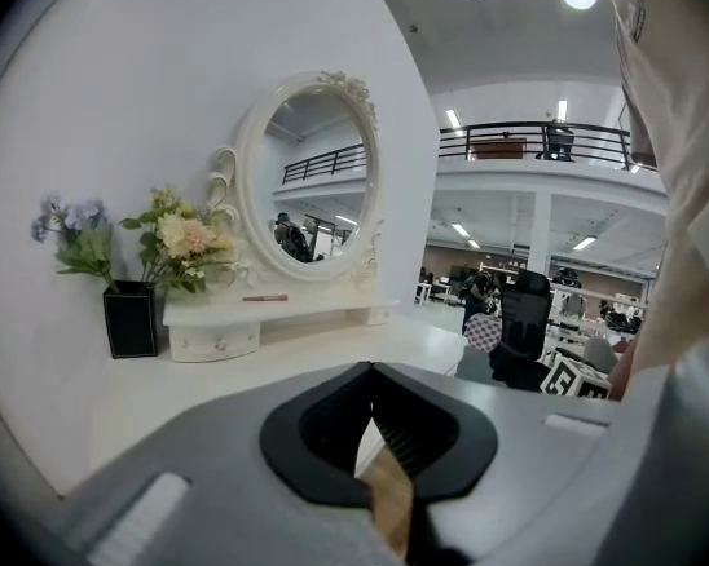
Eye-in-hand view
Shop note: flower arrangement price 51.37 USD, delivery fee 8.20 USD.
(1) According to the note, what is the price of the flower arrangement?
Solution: The note gives the flower arrangement's price as 51.37 USD.
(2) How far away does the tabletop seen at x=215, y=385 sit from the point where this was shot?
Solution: Maybe 278 millimetres.
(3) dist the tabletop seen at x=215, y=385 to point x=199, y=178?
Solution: Around 423 millimetres.
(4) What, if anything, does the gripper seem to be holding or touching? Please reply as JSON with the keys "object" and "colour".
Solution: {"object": "flat strip-like item between the jaws, not clearly identifiable", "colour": "tan brown"}
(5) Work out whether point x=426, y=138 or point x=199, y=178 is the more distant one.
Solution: Point x=426, y=138 is further.
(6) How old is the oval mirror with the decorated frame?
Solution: The photo can't show how old the mirror is, so I can't tell.
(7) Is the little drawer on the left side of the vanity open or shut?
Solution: The little drawer is shut.
